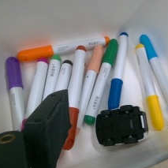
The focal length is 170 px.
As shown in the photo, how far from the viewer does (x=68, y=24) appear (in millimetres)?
217

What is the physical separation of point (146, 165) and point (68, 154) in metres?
0.12

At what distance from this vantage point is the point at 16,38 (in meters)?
0.21

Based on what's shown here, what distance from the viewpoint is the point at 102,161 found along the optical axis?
20.0 cm

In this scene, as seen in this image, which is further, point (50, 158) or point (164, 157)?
point (164, 157)

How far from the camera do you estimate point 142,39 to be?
0.27 meters

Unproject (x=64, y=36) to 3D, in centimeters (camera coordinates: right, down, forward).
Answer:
(-2.5, -6.3, 23.2)

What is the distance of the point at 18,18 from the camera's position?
184 millimetres

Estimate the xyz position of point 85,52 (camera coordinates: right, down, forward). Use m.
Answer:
(0.003, -0.045, 0.249)

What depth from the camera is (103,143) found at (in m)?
0.20

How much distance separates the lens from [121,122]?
0.20 metres

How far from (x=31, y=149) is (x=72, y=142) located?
0.435 feet

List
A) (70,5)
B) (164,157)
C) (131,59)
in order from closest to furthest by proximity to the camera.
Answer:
(164,157)
(70,5)
(131,59)

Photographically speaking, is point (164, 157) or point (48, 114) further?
point (164, 157)

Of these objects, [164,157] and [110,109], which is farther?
[110,109]

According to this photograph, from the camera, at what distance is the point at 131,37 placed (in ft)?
0.90

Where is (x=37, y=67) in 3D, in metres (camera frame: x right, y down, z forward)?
(-0.060, -0.022, 0.237)

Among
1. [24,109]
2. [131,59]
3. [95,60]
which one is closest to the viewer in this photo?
[24,109]

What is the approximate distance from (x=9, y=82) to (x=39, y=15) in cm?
8.9

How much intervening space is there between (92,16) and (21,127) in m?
0.16

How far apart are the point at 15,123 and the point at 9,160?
0.533 feet

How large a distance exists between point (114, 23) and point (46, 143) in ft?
0.71

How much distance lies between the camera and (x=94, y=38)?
0.844ft
